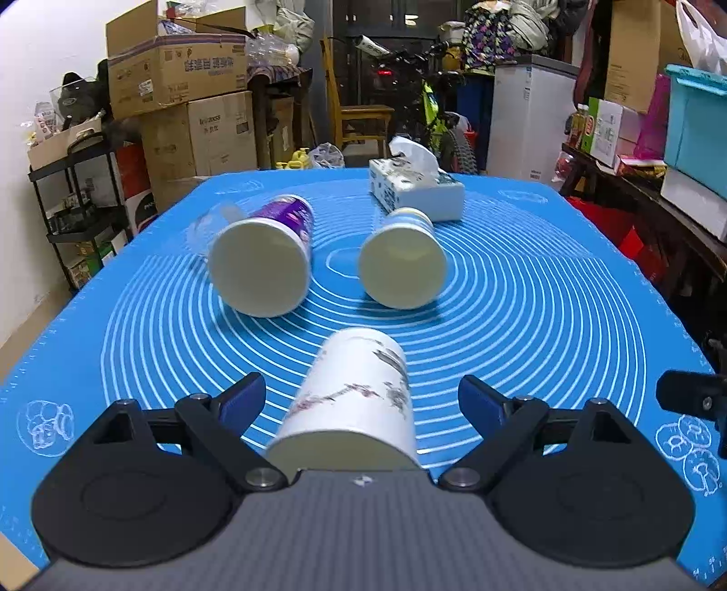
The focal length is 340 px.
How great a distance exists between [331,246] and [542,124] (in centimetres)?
133.9

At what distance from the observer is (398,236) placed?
24.0 cm

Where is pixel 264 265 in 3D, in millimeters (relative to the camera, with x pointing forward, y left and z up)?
(236, 71, 22)

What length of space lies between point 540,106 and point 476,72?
0.67 metres

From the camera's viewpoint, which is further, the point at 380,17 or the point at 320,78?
the point at 380,17

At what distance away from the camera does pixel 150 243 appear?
37.6 cm

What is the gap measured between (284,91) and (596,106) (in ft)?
4.62

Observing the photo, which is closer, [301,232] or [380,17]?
[301,232]

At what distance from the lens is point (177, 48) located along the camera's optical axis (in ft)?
2.17

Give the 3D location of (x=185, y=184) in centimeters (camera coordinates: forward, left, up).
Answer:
(94.6, 57.7, 36.2)

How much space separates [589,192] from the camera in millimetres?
1076

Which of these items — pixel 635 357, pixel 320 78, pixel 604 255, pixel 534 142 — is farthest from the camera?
pixel 320 78

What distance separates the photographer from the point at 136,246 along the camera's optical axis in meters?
0.37

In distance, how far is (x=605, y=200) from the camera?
979mm

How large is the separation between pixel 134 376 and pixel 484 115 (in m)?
2.23

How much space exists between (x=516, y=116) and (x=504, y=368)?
1.55 metres

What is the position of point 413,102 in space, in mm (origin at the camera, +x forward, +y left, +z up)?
(1383, -231, 897)

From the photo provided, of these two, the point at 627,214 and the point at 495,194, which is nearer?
the point at 495,194

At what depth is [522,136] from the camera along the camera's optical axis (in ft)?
4.21

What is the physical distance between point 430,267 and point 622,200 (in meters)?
1.08

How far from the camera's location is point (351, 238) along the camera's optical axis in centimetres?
36.9

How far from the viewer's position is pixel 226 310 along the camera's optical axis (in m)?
0.27

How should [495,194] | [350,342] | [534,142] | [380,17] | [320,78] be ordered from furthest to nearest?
[380,17] > [320,78] > [534,142] > [495,194] > [350,342]
